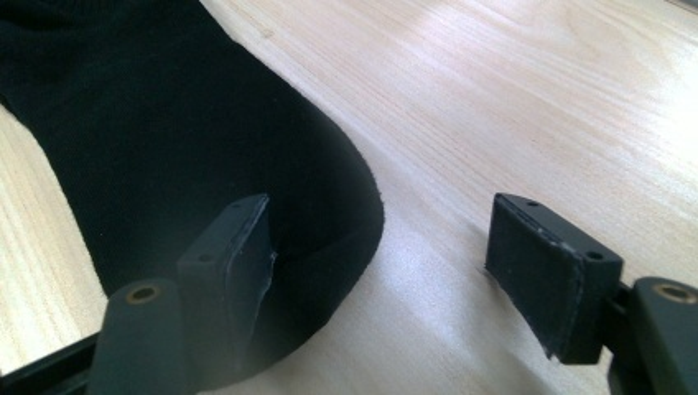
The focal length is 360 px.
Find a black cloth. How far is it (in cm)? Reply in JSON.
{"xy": [175, 130], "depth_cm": 12.3}
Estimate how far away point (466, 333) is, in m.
0.10
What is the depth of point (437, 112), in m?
0.13
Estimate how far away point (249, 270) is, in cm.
7.7
